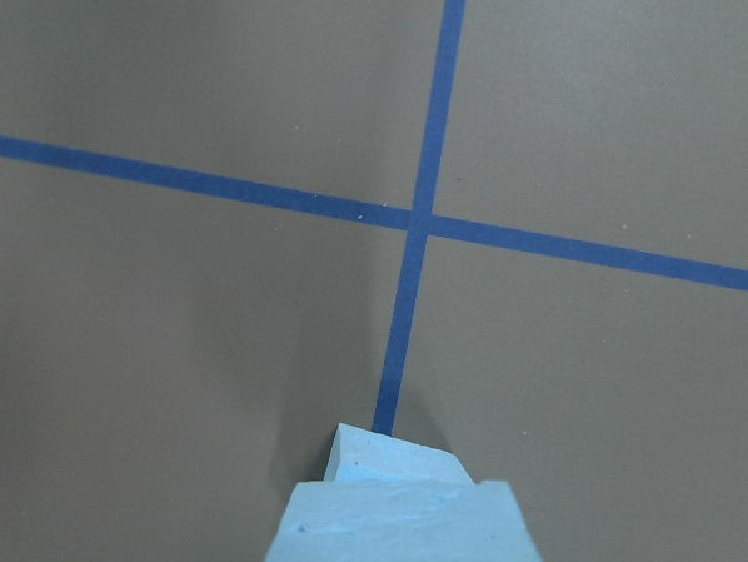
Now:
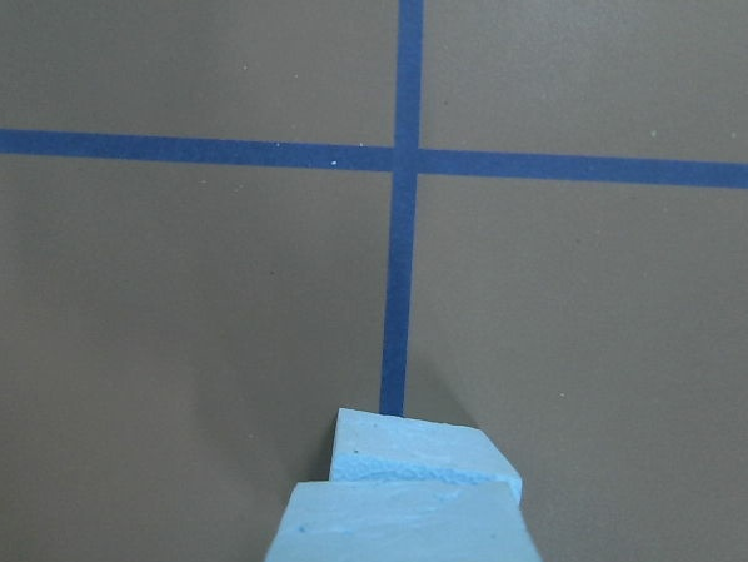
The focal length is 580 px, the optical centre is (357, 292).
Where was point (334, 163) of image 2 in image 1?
[360, 217]
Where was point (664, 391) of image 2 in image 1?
[608, 439]
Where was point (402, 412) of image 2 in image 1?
[390, 432]
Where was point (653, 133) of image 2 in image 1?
[624, 226]
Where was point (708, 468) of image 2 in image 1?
[636, 507]
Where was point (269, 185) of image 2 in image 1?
[303, 228]
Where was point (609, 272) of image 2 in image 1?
[575, 335]
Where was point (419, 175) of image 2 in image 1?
[429, 236]
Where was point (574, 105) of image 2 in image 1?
[563, 195]
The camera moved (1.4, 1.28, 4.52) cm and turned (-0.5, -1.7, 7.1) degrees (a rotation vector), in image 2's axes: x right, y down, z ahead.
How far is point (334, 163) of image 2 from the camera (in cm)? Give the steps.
Match in image 1: (360, 217)
Lens distortion: small
Corrected for the turn = (360, 217) rotated by (0.5, 1.7, -7.1) degrees = (368, 211)
Disparity in y = 211 - 163 = 48 px
Pixels from centre = 211 - 292 = -81 px
Depth = (focal length * move down - pixels from centre * move ahead) / disparity = (580 * 1.28 - (-81) * 4.52) / 48 = (742.4 - (-366.12)) / 48 = 1108.52 / 48 = 23.1 cm
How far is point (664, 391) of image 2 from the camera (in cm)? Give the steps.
Match in image 1: (608, 439)
Lens distortion: small
Corrected for the turn = (608, 439) rotated by (0.5, 1.7, -7.1) degrees = (644, 402)
Disparity in x = 644 - 664 = -20 px
Pixels from centre = 644 - 357 = 287 px
Depth = (focal length * move right - pixels from centre * move ahead) / disparity = (580 * 1.4 - 287 * 4.52) / (-20) = (812 - 1297.24) / (-20) = -485.24 / (-20) = 24.3 cm
